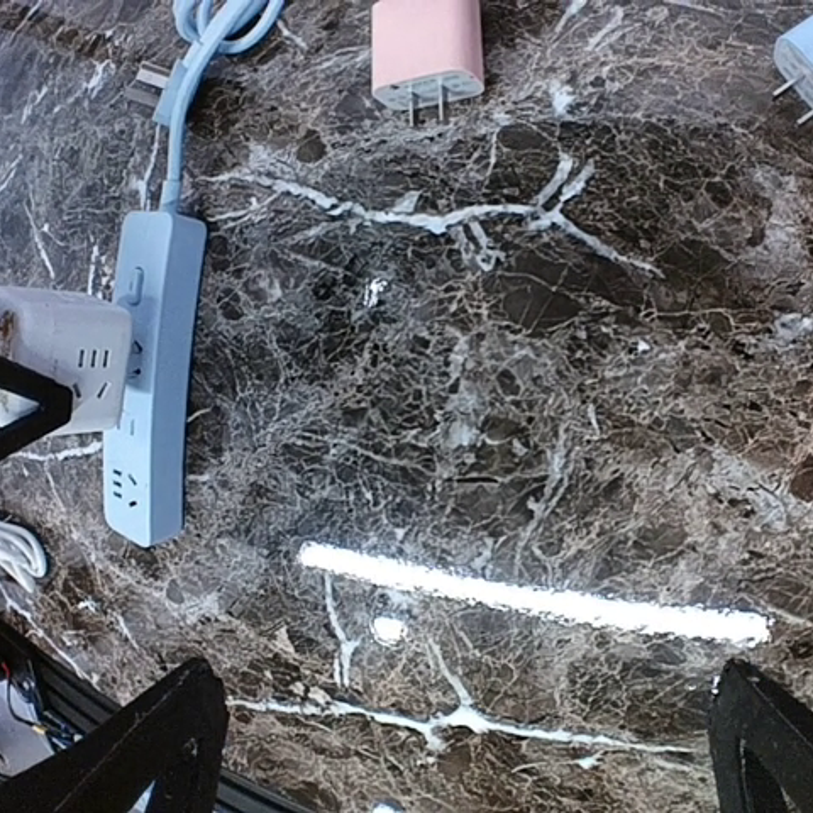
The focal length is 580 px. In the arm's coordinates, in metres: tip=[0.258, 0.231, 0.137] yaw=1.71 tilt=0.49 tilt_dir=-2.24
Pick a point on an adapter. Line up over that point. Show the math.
Adapter: pixel (425, 41)
Where the gripper would land: (589, 515)
Gap right in the image ≈ -0.055 m
Gap up in the image ≈ 0.179 m
Image right, in the arm's axes = (cos(yaw), sin(yaw)) = (cos(1.71), sin(1.71)) = (-0.139, 0.990)
Image up, in the arm's axes = (-sin(yaw), cos(yaw)) = (-0.990, -0.139)
Move = gap right × image right + gap up × image up = -0.055 × (-0.139, 0.990) + 0.179 × (-0.990, -0.139) = (-0.170, -0.079) m
New position = tip + move = (0.258, 0.231) + (-0.170, -0.079) = (0.088, 0.152) m
Distance to move = √((-0.170)² + (-0.079)²) = 0.187 m
Lined up already (within 0.02 m)? 0.187 ≥ 0.02, so no
